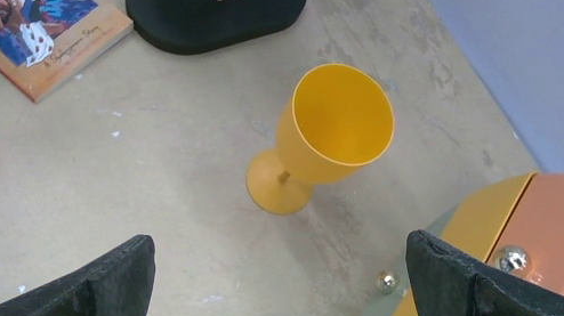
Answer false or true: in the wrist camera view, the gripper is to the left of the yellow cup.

true

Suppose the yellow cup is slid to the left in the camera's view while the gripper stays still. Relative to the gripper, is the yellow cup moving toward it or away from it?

toward it

